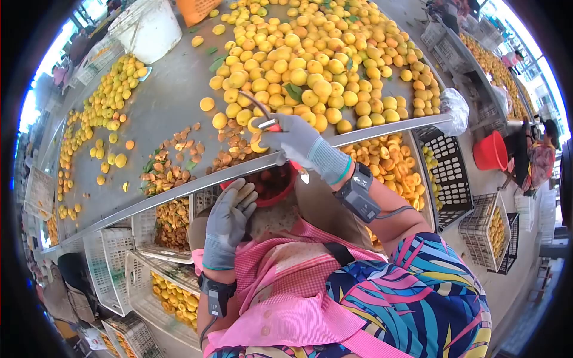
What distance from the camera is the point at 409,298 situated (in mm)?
162

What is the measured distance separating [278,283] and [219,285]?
119mm

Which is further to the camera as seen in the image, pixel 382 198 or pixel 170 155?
pixel 170 155

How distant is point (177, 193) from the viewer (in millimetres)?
393

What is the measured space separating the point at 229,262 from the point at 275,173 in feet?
1.698

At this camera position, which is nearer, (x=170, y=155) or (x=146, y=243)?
(x=170, y=155)

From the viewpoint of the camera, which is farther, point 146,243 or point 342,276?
point 146,243

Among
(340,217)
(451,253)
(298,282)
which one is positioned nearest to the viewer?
(451,253)

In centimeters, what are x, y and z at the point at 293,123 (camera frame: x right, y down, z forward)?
(-0.1, -9.2, 26.4)

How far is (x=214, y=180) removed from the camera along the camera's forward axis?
15.93 inches

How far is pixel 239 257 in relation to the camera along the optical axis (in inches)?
14.85

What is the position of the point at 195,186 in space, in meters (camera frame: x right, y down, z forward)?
(-0.242, 0.003, 0.404)

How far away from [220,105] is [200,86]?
0.119 meters

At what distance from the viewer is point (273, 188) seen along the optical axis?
2.554ft

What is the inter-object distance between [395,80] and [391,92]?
0.078 metres

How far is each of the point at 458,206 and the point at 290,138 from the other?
3.310 ft

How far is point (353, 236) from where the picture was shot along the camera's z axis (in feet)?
1.291

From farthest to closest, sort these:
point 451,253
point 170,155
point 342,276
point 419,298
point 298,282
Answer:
point 170,155 > point 298,282 > point 342,276 > point 451,253 > point 419,298

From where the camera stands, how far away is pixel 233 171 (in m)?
0.409

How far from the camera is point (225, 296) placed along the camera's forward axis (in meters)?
0.252

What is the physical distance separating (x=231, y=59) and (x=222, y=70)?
0.056 meters

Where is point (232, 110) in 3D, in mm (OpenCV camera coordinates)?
(-164, -199, 441)

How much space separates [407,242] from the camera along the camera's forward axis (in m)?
0.241
